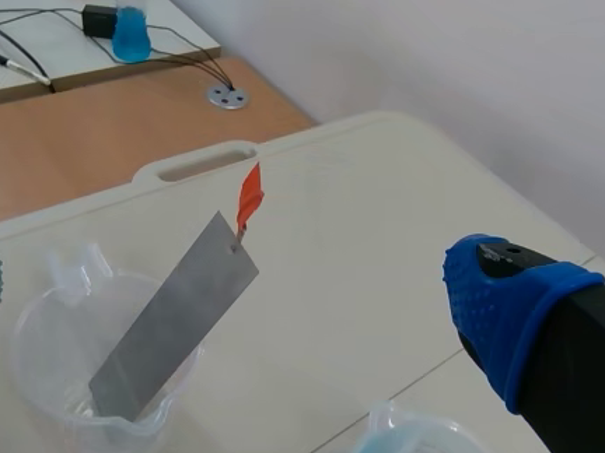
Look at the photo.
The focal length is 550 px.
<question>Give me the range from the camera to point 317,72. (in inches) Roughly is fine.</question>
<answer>approx. 37 inches</answer>
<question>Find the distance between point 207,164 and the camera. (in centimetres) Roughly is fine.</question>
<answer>approx. 53 centimetres</answer>
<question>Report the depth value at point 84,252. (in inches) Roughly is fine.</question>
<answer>approx. 16 inches</answer>
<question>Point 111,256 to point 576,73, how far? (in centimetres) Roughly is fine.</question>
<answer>approx. 53 centimetres</answer>
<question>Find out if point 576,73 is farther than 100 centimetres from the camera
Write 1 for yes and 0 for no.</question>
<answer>0</answer>
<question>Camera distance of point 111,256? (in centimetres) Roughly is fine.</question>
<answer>approx. 41 centimetres</answer>
